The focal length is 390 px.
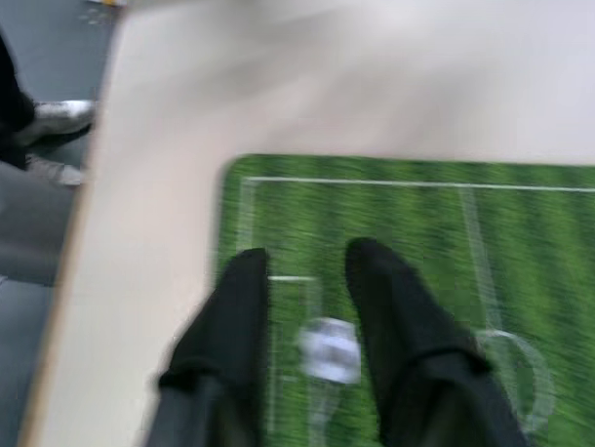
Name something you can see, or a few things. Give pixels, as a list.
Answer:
- soccer ball [330,349]

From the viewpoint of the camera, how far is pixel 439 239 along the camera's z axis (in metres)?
0.172

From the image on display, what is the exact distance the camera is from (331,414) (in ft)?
0.456

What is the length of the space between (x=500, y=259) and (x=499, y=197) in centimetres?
3.1

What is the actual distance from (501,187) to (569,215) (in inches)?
1.28

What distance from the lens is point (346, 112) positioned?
201mm

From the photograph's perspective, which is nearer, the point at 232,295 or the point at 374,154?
the point at 232,295

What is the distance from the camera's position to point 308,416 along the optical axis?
139 millimetres

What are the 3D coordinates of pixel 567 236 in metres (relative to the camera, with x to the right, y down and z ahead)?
(0.123, 0.006, 0.175)

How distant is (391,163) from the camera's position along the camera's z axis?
0.186 m

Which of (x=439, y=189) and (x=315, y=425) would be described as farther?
(x=439, y=189)

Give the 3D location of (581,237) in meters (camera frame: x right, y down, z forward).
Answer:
(0.130, 0.006, 0.175)

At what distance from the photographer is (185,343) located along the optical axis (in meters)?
0.063

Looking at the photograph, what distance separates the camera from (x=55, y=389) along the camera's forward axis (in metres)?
0.137

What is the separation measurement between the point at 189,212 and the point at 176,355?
0.373ft

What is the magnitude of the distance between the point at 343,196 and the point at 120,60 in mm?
147

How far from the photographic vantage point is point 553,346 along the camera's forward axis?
155 millimetres
